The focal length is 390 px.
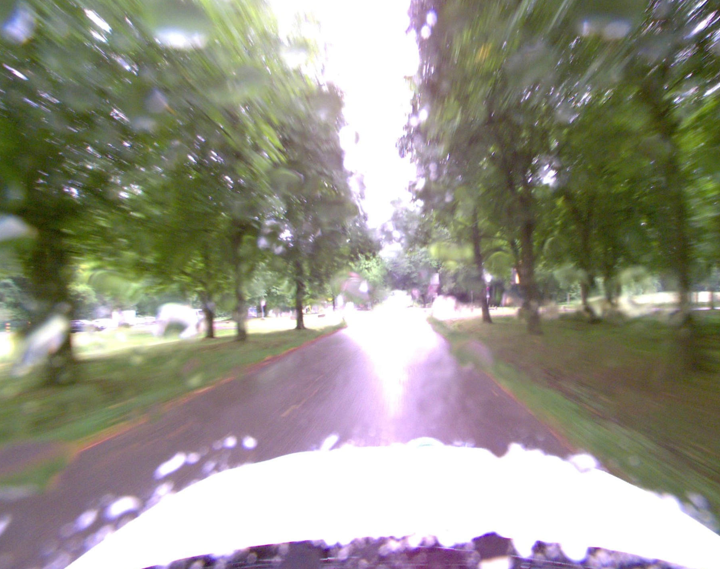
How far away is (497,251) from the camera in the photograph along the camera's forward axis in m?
36.2

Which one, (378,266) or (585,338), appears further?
(378,266)

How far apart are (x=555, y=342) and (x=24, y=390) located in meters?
14.5

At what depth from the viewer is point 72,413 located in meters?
7.24

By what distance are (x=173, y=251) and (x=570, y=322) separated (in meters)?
21.0

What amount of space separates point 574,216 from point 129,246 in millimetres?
21625

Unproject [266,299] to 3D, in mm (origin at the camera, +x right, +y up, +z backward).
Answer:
(-15612, -2610, -68915)

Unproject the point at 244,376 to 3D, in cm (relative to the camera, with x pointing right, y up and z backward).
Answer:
(-245, -199, -871)

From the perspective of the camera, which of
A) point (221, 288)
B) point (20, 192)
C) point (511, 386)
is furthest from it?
point (221, 288)

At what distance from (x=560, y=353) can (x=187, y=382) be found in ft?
32.0

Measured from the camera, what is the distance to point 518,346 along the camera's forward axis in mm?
13680

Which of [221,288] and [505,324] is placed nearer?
[505,324]

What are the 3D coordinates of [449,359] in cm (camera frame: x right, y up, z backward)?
(238, -194, -991)

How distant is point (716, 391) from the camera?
5536mm

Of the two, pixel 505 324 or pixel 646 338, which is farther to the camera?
pixel 505 324

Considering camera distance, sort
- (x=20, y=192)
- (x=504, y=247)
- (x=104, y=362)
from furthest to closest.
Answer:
(x=504, y=247), (x=104, y=362), (x=20, y=192)

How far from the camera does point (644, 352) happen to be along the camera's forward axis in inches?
368

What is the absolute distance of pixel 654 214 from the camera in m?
17.6

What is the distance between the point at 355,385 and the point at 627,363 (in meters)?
6.27

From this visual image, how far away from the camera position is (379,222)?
24422 millimetres

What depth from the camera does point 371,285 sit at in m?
73.7

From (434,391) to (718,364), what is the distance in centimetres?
649

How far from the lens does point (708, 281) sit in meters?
14.4
